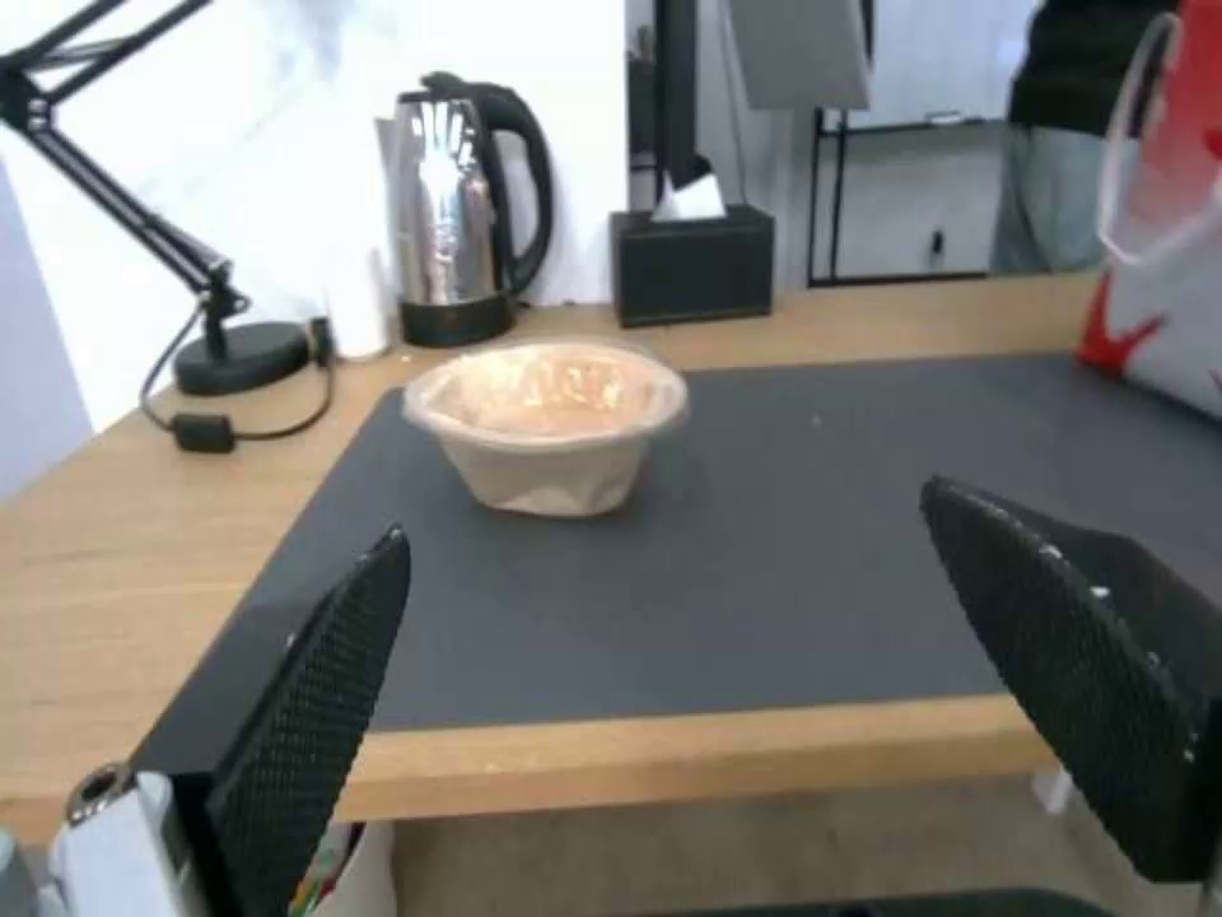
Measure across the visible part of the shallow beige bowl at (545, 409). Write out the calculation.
Real span ≈ 13.1 cm
Endpoints: (545, 340), (545, 515)
Span in the image = 515 − 340 = 175 px
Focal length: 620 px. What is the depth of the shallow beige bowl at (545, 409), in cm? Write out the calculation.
Depth = focal length × real span ÷ span in the image = 620 × 13.1 ÷ 175 = 46.4 cm
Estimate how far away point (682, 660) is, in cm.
32.3
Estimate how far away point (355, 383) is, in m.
0.672
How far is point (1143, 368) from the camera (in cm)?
55.0
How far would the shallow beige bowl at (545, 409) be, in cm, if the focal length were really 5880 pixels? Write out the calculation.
Depth = focal length × real span ÷ span in the image = 5880 × 13.1 ÷ 175 = 440.2 cm
